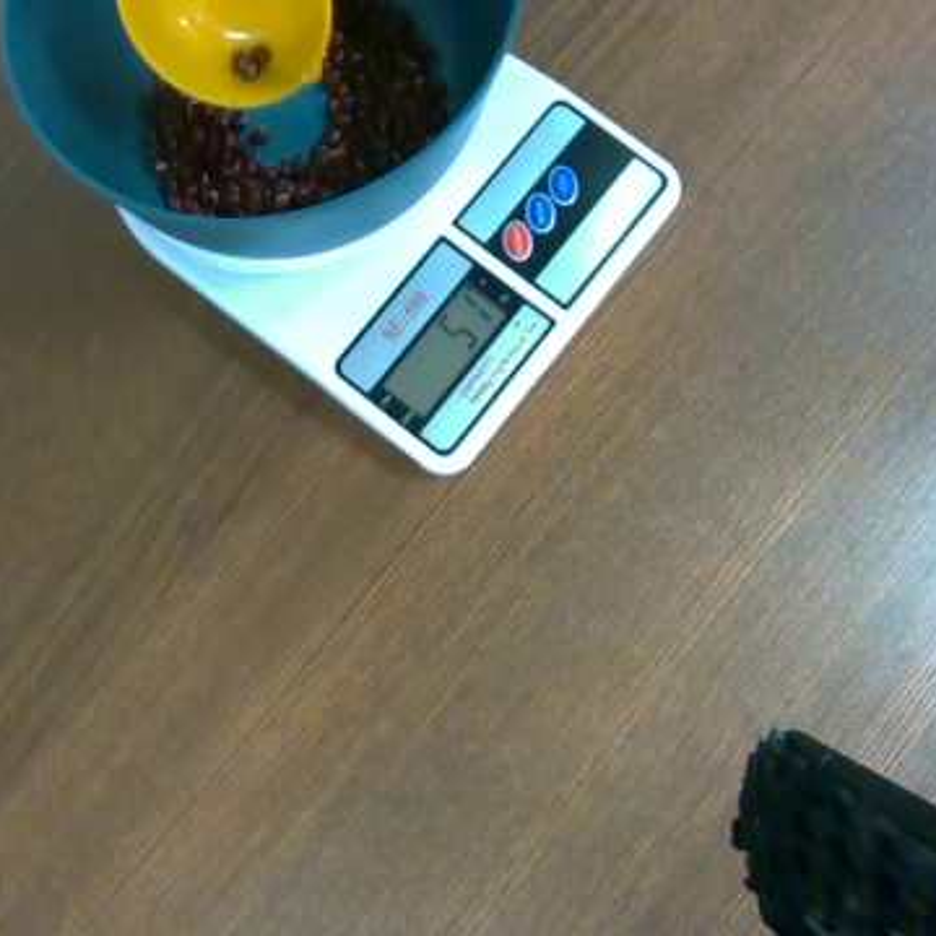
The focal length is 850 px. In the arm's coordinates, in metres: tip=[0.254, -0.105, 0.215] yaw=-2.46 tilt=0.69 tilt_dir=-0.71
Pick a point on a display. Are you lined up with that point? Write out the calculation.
Display: pixel (471, 321)
Spot straight below the gripper: (451, 696)
Offset right in the image ≈ 0.010 m
Offset up in the image ≈ 0.138 m
Image right, in the arm's axes = (cos(yaw), sin(yaw)) = (cos(-2.46), sin(-2.46)) = (-0.777, -0.630)
Image up, in the arm's axes = (-sin(yaw), cos(yaw)) = (0.630, -0.777)
Move = offset right · image right + offset up · image up = 0.010 · (-0.777, -0.630) + 0.138 · (0.630, -0.777) = (0.079, -0.114) m
Target = tip + move = (0.254, -0.105) + (0.079, -0.114) = (0.333, -0.219) m
Length of the move = √(0.079² + (-0.114)²) = 0.139 m
Lined up (within 0.02 m)? 0.139 ≥ 0.02, so no
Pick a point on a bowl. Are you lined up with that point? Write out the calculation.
Bowl: pixel (84, 81)
Spot straight below the gripper: (451, 696)
Offset right in the image ≈ -0.125 m
Offset up in the image ≈ 0.215 m
Image right, in the arm's axes = (cos(yaw), sin(yaw)) = (cos(-2.46), sin(-2.46)) = (-0.777, -0.630)
Image up, in the arm's axes = (-sin(yaw), cos(yaw)) = (0.630, -0.777)
Move = offset right · image right + offset up · image up = -0.125 · (-0.777, -0.630) + 0.215 · (0.630, -0.777) = (0.233, -0.088) m
Target = tip + move = (0.254, -0.105) + (0.233, -0.088) = (0.487, -0.193) m
Length of the move = √(0.233² + (-0.088)²) = 0.249 m
Lined up (within 0.02 m)? 0.249 ≥ 0.02, so no
